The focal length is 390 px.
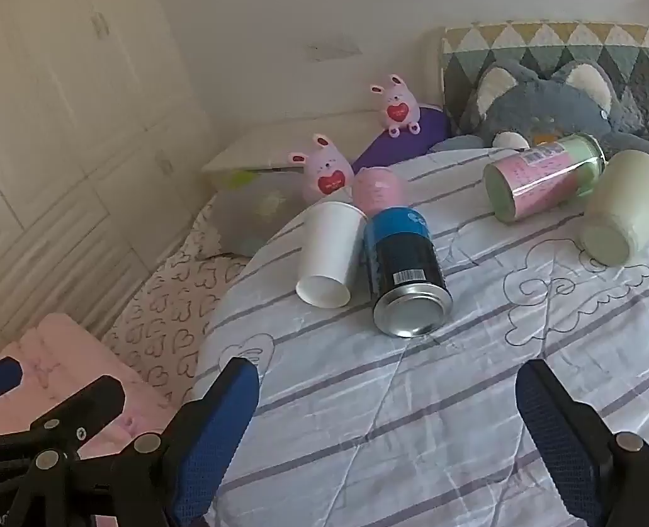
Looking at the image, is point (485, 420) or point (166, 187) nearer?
point (485, 420)

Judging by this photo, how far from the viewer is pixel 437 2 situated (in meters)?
1.01

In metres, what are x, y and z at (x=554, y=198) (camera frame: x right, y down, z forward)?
(0.232, -0.067, 0.341)

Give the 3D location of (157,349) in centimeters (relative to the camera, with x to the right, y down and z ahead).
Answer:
(-53.3, 26.6, 112.7)

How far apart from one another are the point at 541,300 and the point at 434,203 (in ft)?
0.64

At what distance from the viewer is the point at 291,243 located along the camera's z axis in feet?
1.56

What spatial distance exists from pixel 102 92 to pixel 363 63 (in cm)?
123.3

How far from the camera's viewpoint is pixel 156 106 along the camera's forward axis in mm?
1761

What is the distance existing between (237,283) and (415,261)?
0.794 ft

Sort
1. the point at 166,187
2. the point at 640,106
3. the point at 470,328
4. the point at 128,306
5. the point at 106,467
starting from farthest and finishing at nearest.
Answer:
the point at 166,187, the point at 128,306, the point at 640,106, the point at 470,328, the point at 106,467

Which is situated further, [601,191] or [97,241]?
[97,241]

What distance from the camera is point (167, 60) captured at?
1.73 metres

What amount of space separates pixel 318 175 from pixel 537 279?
525mm

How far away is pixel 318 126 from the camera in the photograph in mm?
1546

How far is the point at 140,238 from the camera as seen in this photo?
182.6 cm

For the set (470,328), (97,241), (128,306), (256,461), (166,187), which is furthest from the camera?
(166,187)

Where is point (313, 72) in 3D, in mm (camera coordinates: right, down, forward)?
(-69, -790, 1485)

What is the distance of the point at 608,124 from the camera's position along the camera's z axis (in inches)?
27.45

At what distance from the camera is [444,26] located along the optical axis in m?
1.06

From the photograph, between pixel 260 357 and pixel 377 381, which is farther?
pixel 260 357

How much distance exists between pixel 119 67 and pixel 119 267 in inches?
38.65

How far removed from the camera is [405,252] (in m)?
0.31

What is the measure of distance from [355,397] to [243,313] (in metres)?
0.17
